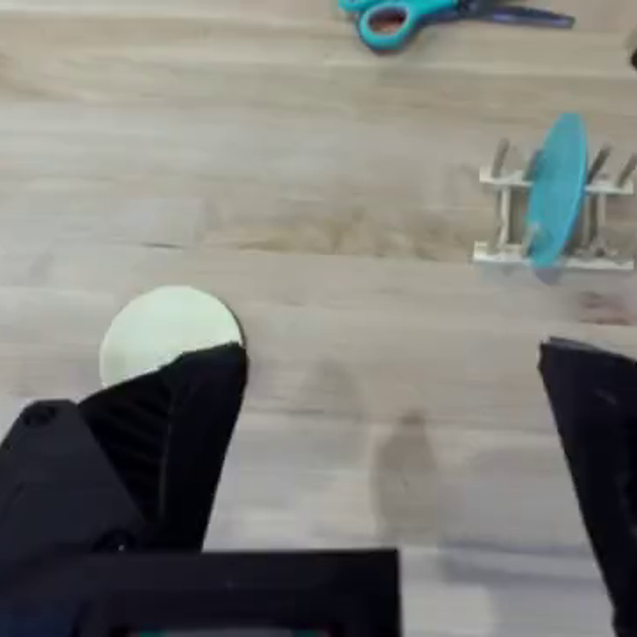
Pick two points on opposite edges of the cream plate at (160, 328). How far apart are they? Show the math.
True size ~ 10.8 cm
Edge pixels: (100, 347), (227, 308)
Size in pixels = sqrt((227 - 100)**2 + (347 - 308)**2) = 133 px
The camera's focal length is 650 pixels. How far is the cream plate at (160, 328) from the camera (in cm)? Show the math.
Depth = focal length * true size / size in pixels = 650 * 10.8 / 133 = 52.8 cm
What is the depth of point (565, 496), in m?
0.485
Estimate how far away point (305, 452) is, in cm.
50.1
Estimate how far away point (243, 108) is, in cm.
58.1
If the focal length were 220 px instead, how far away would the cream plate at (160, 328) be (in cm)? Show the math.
Depth = focal length * true size / size in pixels = 220 * 10.8 / 133 = 17.9 cm
